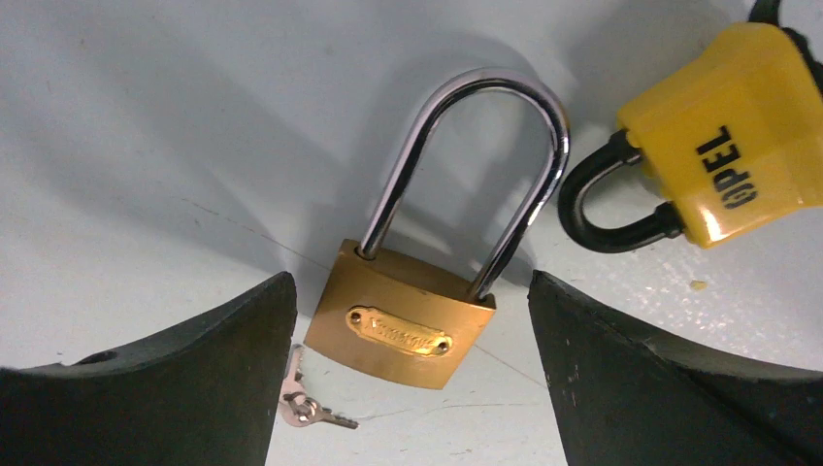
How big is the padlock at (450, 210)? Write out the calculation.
Real size ≈ 11.3 cm
Edges: (369, 374), (519, 74)
Size in the image = sqrt((519 - 369)^2 + (374 - 74)^2) = 335 px
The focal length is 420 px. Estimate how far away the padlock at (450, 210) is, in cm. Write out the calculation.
Depth = focal length * real size / size in the image = 420 * 11.3 / 335 = 14.2 cm
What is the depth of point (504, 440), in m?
0.194
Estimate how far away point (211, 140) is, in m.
0.129
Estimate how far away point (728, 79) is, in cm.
9.3
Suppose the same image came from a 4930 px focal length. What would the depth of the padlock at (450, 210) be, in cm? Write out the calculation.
Depth = focal length * real size / size in the image = 4930 * 11.3 / 335 = 166.3 cm
